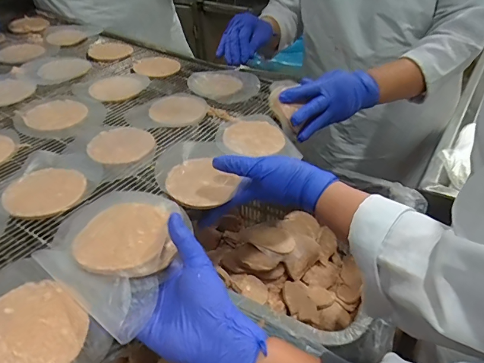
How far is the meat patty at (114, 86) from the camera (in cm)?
64.6
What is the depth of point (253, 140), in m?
0.54
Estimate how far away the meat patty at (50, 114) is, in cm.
57.8
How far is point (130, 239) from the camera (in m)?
0.36
